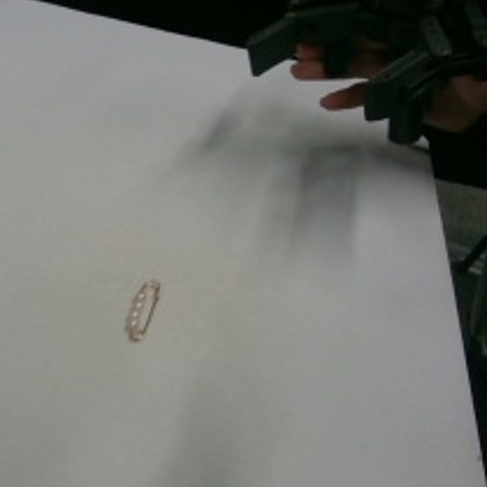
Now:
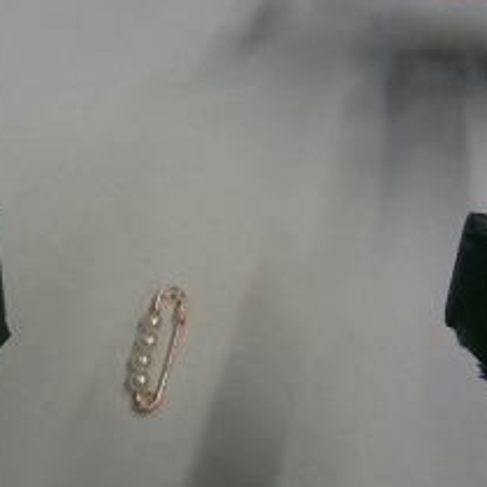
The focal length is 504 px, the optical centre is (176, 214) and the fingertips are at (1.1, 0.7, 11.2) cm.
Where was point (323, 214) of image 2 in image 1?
[252, 245]
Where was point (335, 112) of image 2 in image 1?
[264, 187]
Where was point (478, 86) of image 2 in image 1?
[370, 168]
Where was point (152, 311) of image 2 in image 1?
[140, 292]
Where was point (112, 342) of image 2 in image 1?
[115, 309]
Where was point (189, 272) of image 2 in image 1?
[163, 274]
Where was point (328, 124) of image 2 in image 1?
[259, 194]
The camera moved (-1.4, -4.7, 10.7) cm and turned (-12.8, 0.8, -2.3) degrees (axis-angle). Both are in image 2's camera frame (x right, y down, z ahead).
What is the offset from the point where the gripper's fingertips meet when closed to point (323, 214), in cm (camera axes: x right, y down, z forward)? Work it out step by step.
Match in image 1: (252, 245)
Lens distortion: small
Corrected for the turn = (252, 245) rotated by (12.8, -0.8, 2.3) degrees = (247, 135)
Disparity in y = 135 − 214 = -79 px
Pixels from centre = 135 − 214 = -79 px
Depth = (focal length × move down − pixels from centre × move ahead) ÷ disparity = (504 × (-4.7) − (-79) × 10.7) ÷ (-79) = (-2368.8 − (-845.3)) ÷ (-79) = -1523.5 ÷ (-79) = 19.3 cm
Right of the camera = (x − centre x) × depth ÷ focal length = (323 − 176) × 19.3 ÷ 504 = 5.6 cm
Down from the camera = (y − centre y) × depth ÷ focal length = (214 − 214) × 19.3 ÷ 504 = 0.0 cm
From the fingertips = (right, down, depth) − fingertips = (5.6, 0.0, 19.3) − (1.1, 0.7, 11.2) = (4.5, -0.7, 8.1) cm
Between the fingers? no
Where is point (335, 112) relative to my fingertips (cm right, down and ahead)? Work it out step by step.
Match in image 1: (264, 187)
Lens distortion: small
Corrected for the turn = (264, 187) rotated by (12.8, -0.8, 2.3) degrees = (263, 75)
Disparity in x = 263 − 335 = -72 px
Pixels from centre = 263 − 176 = 87 px
Depth = (focal length × move right − pixels from centre × move ahead) ÷ disparity = (504 × (-1.4) − 87 × 10.7) ÷ (-72) = (-705.6 − 930.9) ÷ (-72) = -1636.5 ÷ (-72) = 22.7 cm
Right of the camera = (x − centre x) × depth ÷ focal length = (335 − 176) × 22.7 ÷ 504 = 7.2 cm
Down from the camera = (y − centre y) × depth ÷ focal length = (112 − 214) × 22.7 ÷ 504 = -4.6 cm
From the fingertips = (right, down, depth) − fingertips = (7.2, -4.6, 22.7) − (1.1, 0.7, 11.2) = (6.1, -5.3, 11.5) cm
Between the fingers? no
